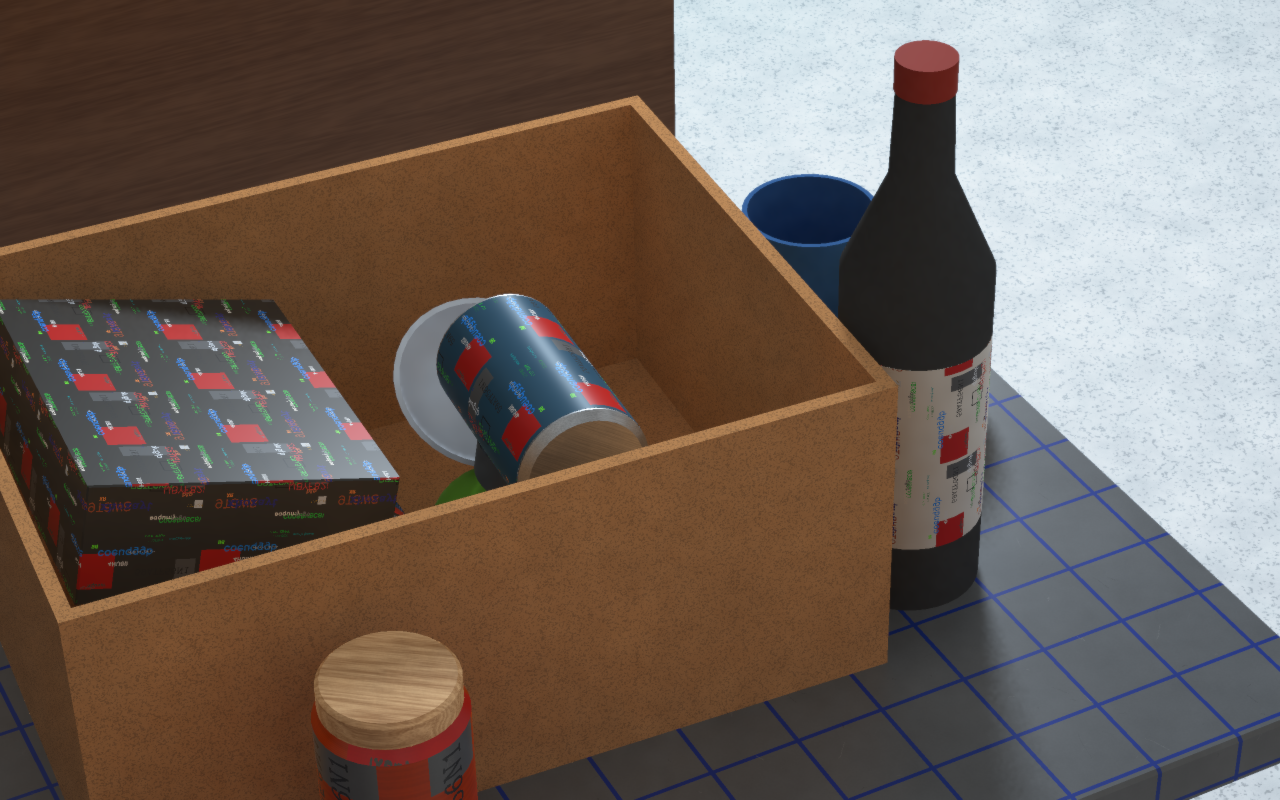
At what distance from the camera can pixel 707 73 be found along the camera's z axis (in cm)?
340.6

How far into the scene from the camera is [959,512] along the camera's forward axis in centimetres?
145.8

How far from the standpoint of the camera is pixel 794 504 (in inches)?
53.82

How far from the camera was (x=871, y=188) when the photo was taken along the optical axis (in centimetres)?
319.2

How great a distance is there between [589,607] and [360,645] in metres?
0.134

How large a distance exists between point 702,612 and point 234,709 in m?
0.231

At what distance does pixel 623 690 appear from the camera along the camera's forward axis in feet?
4.549

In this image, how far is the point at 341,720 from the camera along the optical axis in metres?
1.220

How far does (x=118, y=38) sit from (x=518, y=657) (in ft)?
1.944

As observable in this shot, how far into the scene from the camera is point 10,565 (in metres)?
1.342

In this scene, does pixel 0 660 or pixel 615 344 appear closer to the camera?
pixel 0 660

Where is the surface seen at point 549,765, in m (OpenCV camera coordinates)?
(-0.043, 0.175, 1.393)

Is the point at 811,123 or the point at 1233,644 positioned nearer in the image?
the point at 1233,644

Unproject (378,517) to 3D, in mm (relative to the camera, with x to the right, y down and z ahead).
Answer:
(-121, 54, 1342)

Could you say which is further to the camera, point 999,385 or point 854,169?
point 854,169

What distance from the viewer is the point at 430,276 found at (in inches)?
62.04

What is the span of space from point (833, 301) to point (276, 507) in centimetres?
43.5

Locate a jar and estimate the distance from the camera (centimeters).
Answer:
(393, 721), 121.7 centimeters

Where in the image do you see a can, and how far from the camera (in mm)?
(530, 390), 1358 mm
